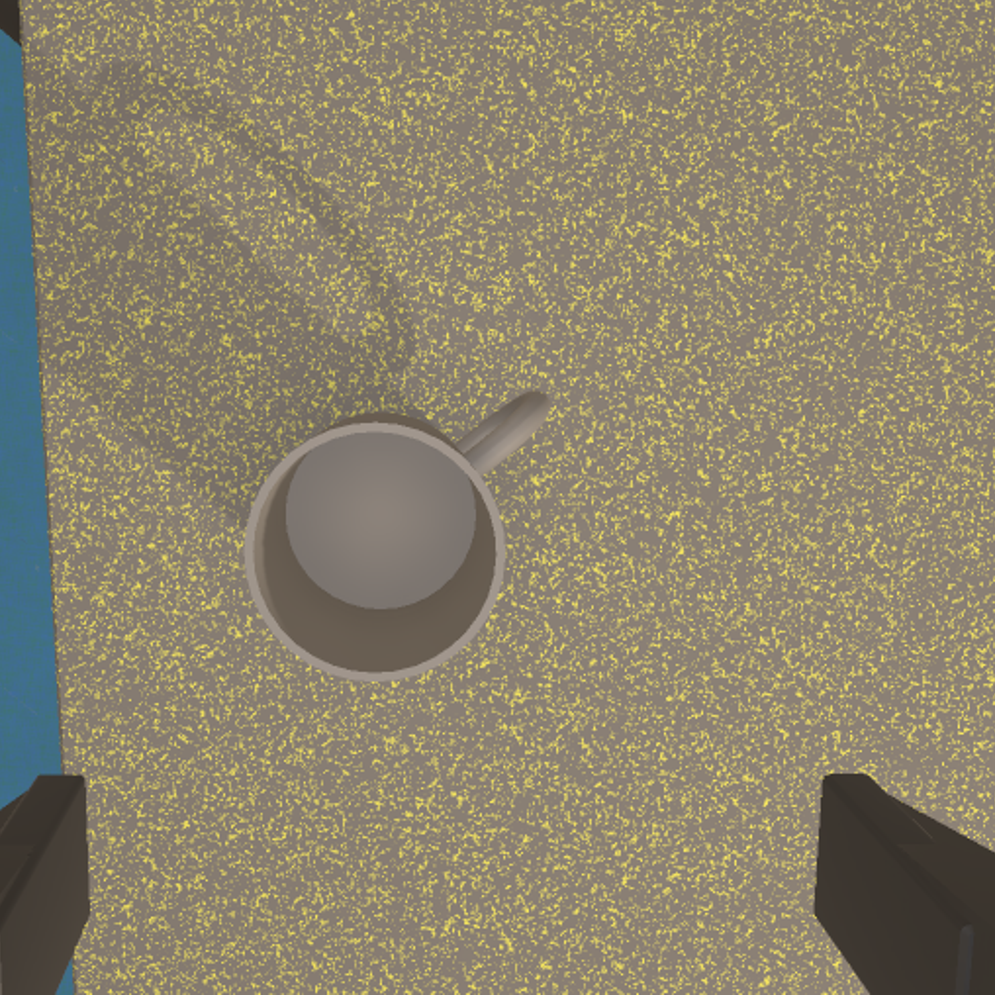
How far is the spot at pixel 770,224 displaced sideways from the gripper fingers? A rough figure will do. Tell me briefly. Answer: For the spot at pixel 770,224: 15 cm right.
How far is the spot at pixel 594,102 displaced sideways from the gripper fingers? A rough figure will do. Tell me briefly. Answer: For the spot at pixel 594,102: 8 cm right.
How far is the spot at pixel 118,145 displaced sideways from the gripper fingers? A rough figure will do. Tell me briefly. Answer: For the spot at pixel 118,145: 11 cm left.
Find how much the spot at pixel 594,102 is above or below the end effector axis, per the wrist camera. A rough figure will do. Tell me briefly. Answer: 13 cm up in the tool frame.
